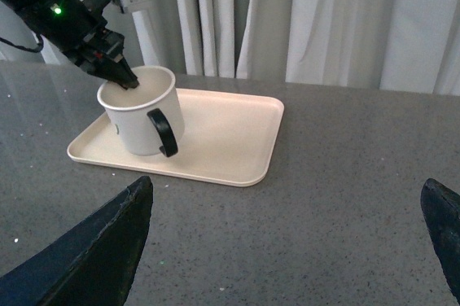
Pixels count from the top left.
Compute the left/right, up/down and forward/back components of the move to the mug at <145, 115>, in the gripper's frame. 155 millimetres left, then 136 millimetres down, then 277 millimetres forward
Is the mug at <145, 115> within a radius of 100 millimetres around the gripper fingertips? No
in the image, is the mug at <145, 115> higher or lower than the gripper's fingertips Higher
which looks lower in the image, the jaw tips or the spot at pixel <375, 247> The spot at pixel <375, 247>
